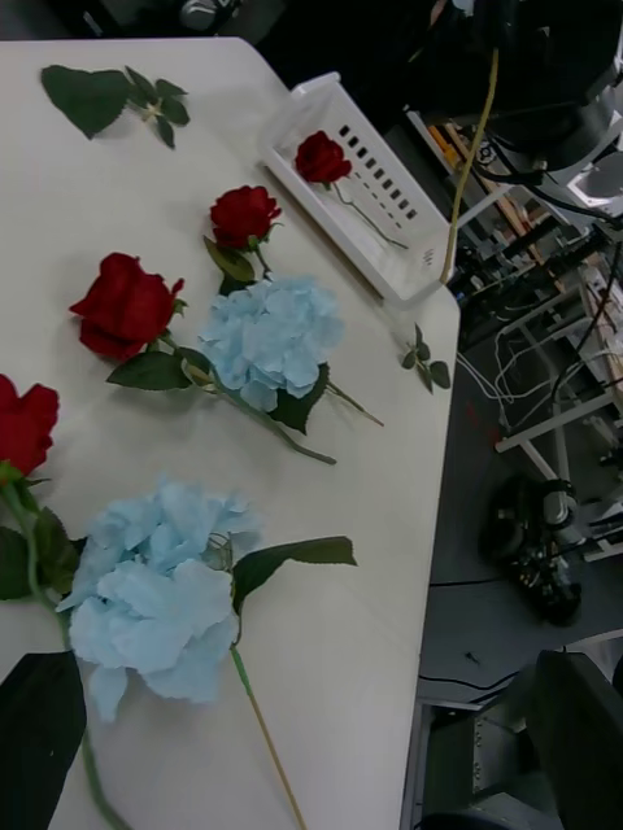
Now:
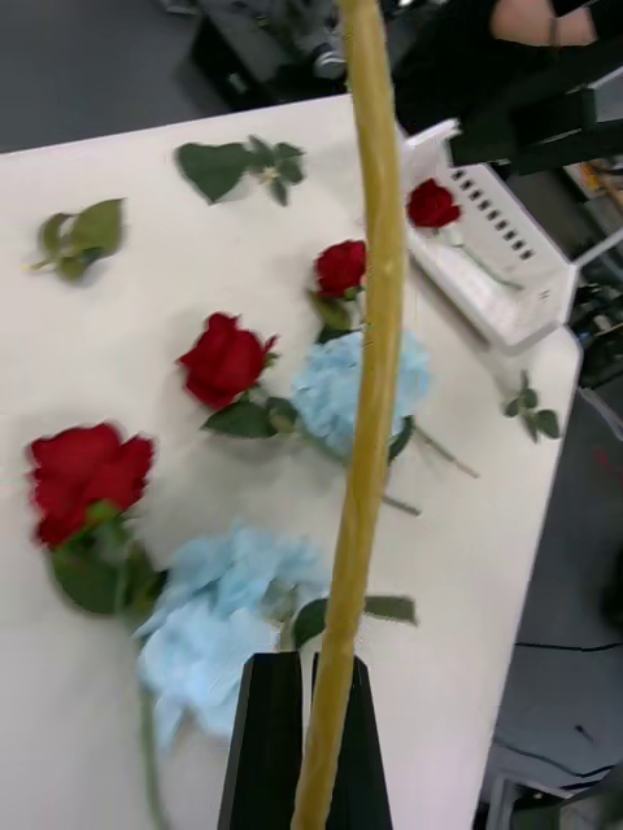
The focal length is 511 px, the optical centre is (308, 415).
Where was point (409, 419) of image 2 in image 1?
[323, 366]
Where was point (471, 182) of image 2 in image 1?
[358, 138]
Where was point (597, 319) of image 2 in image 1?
[473, 279]
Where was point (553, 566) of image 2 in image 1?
[438, 514]
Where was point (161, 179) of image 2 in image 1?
[27, 104]
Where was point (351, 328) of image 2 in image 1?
[254, 279]
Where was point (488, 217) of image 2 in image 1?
[375, 175]
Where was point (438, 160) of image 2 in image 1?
[324, 112]
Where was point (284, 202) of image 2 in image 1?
[172, 144]
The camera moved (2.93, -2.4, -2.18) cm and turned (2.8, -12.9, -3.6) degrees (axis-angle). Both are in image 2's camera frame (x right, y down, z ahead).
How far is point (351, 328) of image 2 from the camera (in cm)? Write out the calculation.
Match in image 1: (254, 279)
Lens distortion: small
Corrected for the turn = (254, 279) rotated by (-2.8, 12.9, 3.6) degrees = (377, 306)
Shift in x = 377 − 351 = 26 px
Pixels from centre = 377 − 308 = 69 px
Depth = (focal length × move right − pixels from centre × move ahead) / shift = (511 × 2.93 − 69 × (-2.18)) / 26 = (1497.23 − (-150.42)) / 26 = 1647.65 / 26 = 63.4 cm
